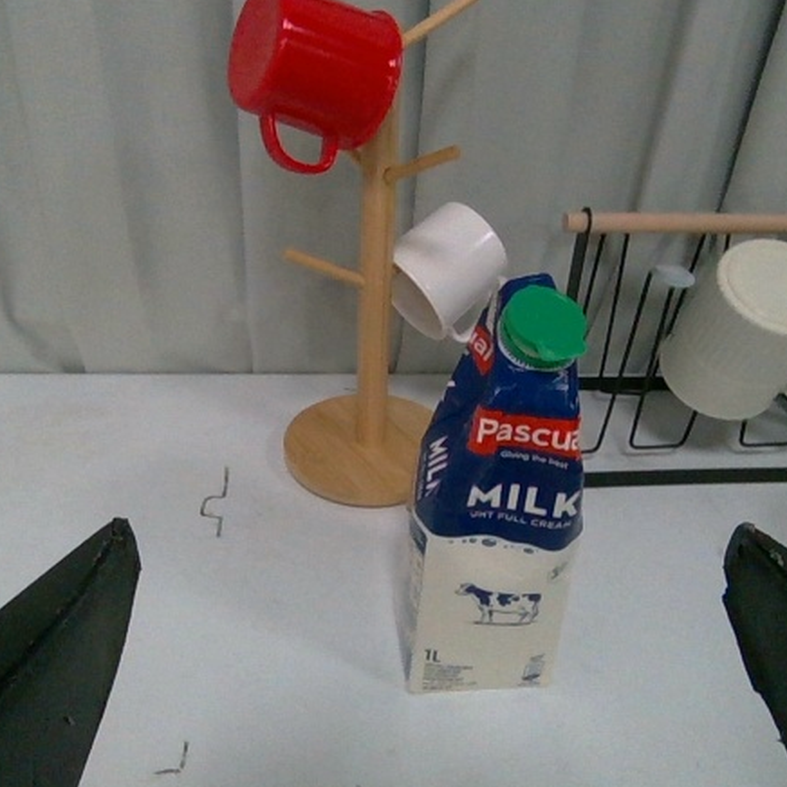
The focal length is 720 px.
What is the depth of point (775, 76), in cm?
49.2
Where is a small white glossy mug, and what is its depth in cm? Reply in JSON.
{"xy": [768, 304], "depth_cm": 41.9}
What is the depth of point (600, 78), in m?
0.490
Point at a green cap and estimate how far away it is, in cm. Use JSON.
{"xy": [542, 322], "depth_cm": 26.6}
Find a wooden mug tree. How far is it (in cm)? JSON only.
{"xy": [349, 446], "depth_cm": 52.4}
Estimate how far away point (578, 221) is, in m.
0.471
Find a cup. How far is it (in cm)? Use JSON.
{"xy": [313, 60], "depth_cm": 35.0}
